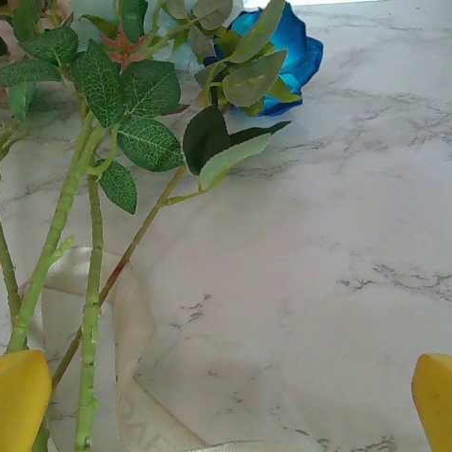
The stems @ (x=146, y=224) is located 122 millimetres from the end effector's fingertips.
The cream ribbon @ (x=130, y=330) lies ahead of the gripper tips, along the gripper axis, by 62 millimetres.
